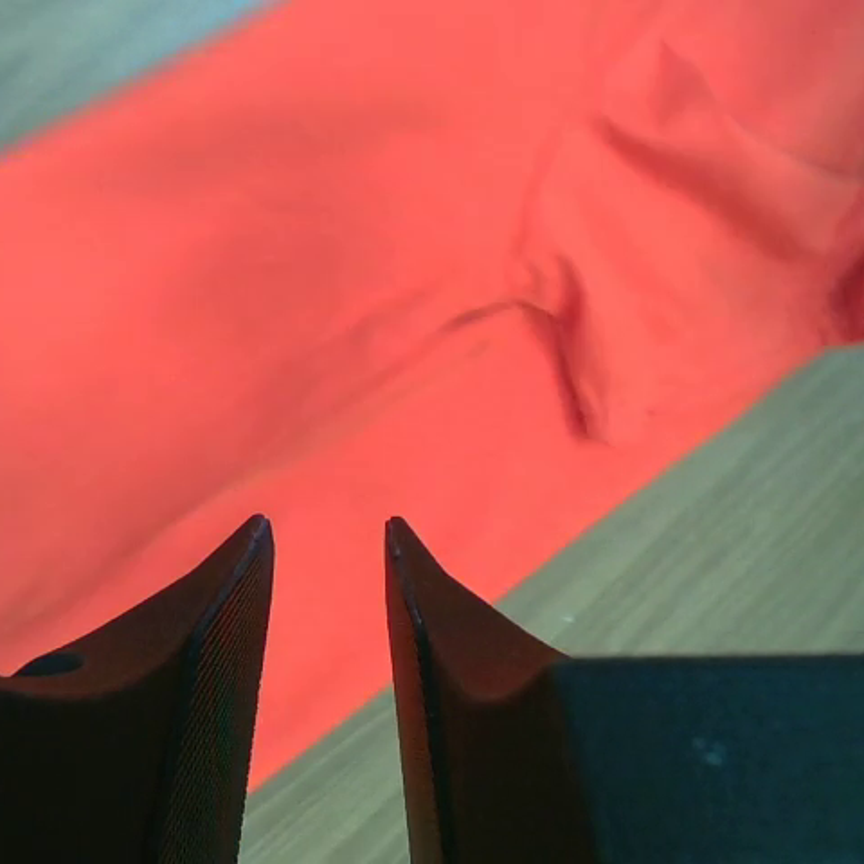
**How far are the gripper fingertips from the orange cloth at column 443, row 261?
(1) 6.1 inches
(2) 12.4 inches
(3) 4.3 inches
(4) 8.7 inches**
(3) 4.3 inches

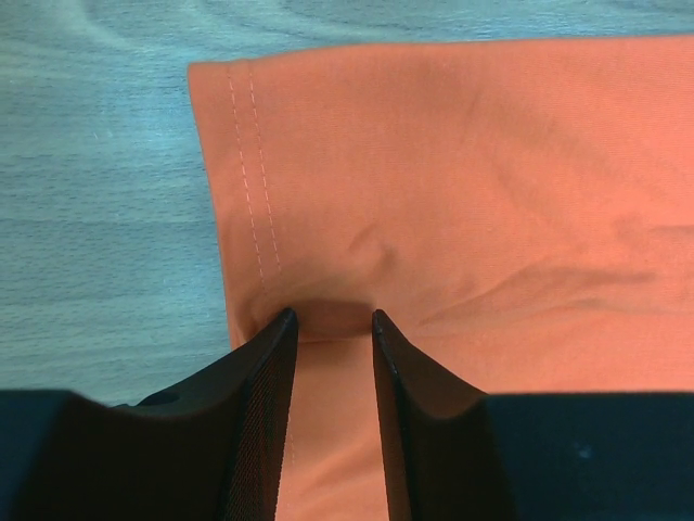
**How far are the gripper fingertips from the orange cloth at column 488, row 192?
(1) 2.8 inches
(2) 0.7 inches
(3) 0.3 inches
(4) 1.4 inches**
(1) 2.8 inches

